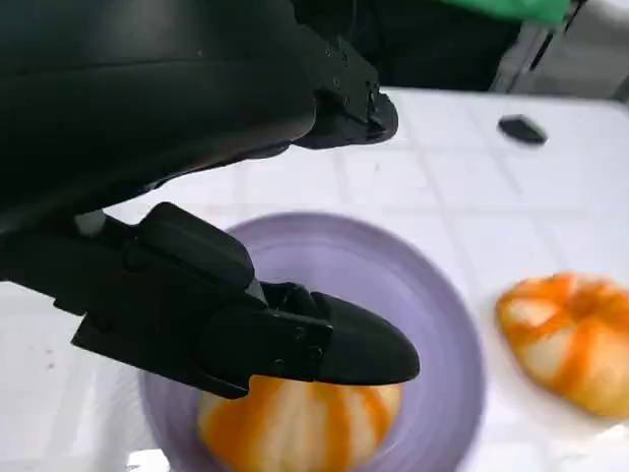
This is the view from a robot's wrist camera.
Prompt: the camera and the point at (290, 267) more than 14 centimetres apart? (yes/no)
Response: yes

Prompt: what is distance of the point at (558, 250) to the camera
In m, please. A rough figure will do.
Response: ~0.33 metres

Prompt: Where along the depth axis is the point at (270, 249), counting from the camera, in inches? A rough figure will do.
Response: ~11 inches

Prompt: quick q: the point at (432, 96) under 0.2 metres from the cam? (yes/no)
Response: no

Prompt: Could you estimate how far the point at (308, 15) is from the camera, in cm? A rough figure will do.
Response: ~56 centimetres

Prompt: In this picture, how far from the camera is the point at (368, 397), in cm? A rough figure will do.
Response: ~19 centimetres

